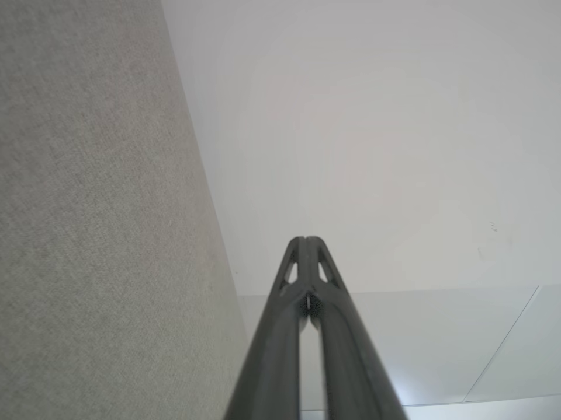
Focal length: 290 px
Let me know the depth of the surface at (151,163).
about 26.2 cm
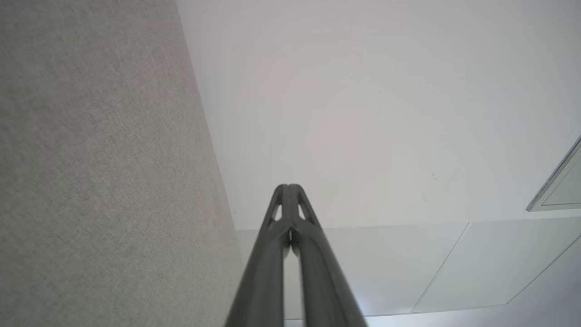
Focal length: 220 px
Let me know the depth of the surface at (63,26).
about 13.7 cm
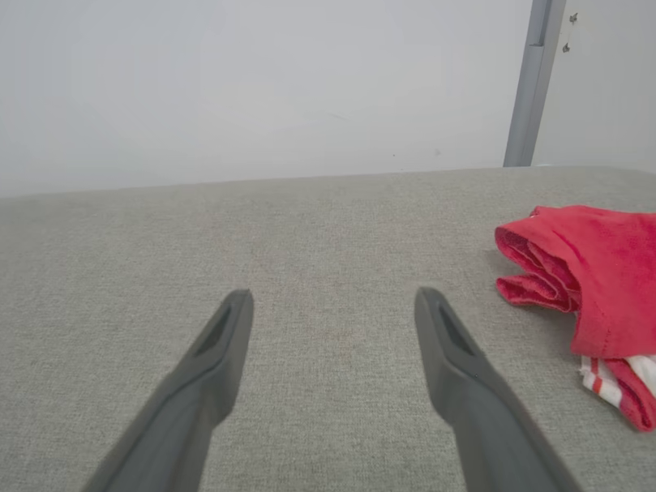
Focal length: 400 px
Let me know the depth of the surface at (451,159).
about 61.4 cm
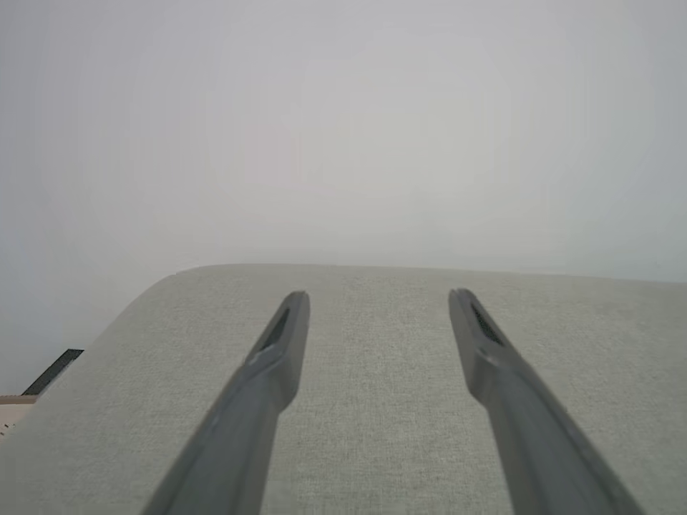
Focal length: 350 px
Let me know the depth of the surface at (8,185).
about 58.6 cm
